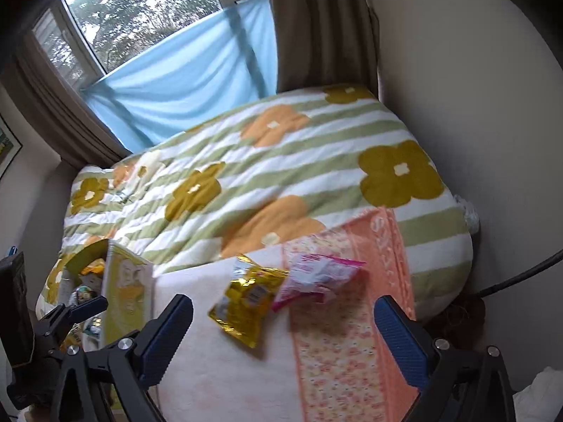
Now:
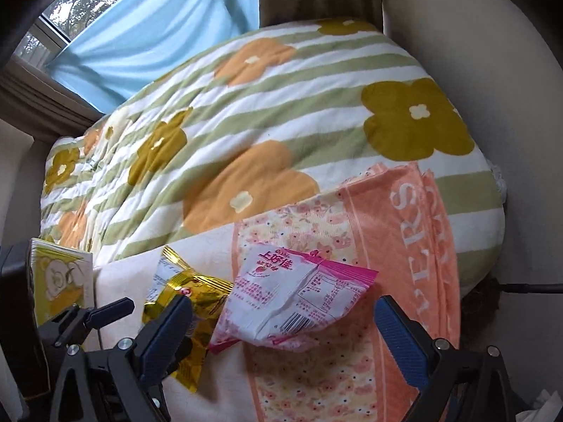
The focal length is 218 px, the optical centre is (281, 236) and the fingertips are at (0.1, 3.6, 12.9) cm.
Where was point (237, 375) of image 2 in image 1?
[283, 333]
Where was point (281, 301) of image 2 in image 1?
[318, 270]
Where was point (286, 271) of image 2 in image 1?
[318, 261]
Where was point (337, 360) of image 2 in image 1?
[346, 315]
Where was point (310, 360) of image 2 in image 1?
[330, 316]
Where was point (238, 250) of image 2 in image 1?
[286, 257]
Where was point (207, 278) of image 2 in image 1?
[271, 269]
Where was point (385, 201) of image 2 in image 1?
[368, 227]
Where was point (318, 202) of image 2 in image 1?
[331, 231]
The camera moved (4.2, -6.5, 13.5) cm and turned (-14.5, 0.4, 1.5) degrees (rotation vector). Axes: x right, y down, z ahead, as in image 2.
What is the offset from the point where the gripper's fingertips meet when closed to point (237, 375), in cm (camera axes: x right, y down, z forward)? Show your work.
Match in image 1: (283, 333)
Lens distortion: too large to triangulate
Depth by eye: about 16.1 cm
Right of the camera: about -3.9 cm
Down from the camera: about 12.3 cm
Offset = (right, down, depth) - fingertips = (-3.9, 12.3, 16.1) - (0.1, 3.6, 12.9) = (-4.0, 8.7, 3.2) cm
Would the fingertips close on that exact spot? no
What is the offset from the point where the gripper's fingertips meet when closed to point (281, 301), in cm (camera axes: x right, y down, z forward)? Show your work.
Match in image 1: (318, 270)
Lens distortion: small
Without the rotation = (318, 270) rotated by (14.5, -0.4, -1.5) degrees = (316, 214)
Shift in y = 214 - 301 = -87 px
Pixels from centre = 214 - 236 = -22 px
Depth = (focal length * move down - pixels from centre * move ahead) / shift = (218 * (-6.5) - (-22) * 13.5) / (-87) = (-1417 - (-297)) / (-87) = -1120 / (-87) = 12.9 cm
Right of the camera: about 0.0 cm
Down from the camera: about 4.0 cm
Offset = (right, down, depth) - fingertips = (0.0, 4.0, 12.9) - (0.1, 3.6, 12.9) = (-0.1, 0.4, 0.0) cm
Would the fingertips close on that exact spot? yes
